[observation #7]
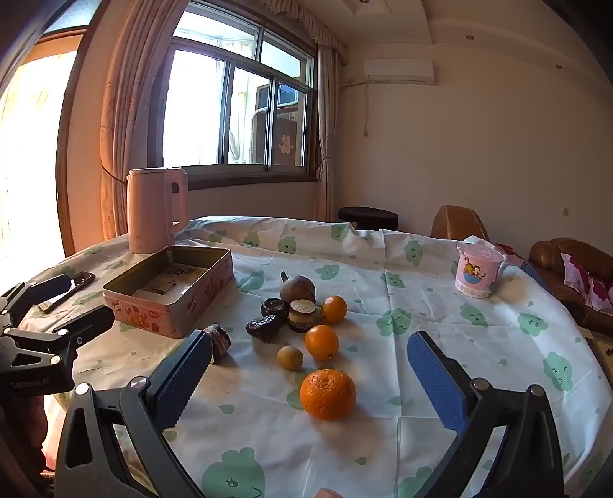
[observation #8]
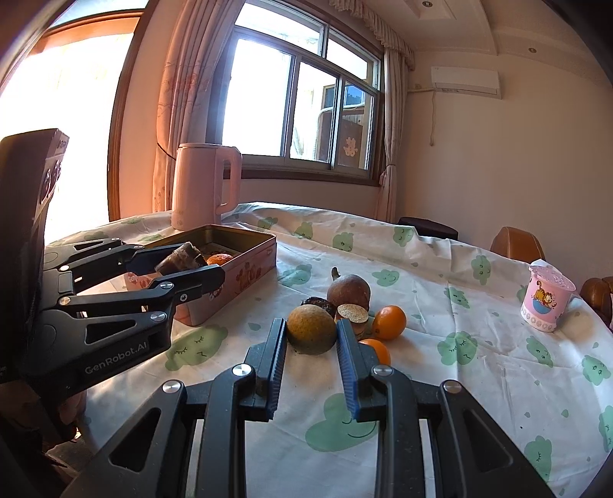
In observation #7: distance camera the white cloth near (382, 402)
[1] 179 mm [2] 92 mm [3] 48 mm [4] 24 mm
1
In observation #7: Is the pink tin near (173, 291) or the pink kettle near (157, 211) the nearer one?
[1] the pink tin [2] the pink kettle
1
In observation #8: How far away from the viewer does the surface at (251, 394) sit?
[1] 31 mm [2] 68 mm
2
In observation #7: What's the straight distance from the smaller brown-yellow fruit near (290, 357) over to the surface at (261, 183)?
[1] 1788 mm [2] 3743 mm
1
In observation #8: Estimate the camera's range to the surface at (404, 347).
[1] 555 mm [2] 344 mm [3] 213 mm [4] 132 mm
3
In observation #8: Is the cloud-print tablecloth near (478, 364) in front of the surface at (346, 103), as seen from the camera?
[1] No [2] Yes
2
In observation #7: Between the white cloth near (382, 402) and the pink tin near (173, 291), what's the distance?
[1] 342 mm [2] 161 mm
1
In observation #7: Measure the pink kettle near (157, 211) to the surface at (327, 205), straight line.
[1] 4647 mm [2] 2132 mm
2
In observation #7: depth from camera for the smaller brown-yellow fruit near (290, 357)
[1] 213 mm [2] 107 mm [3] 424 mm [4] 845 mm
1
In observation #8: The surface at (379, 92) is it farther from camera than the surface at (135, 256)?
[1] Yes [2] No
1
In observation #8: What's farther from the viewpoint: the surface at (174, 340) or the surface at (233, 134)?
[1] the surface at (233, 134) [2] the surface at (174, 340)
1
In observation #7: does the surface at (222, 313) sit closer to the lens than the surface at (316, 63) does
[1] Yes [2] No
1
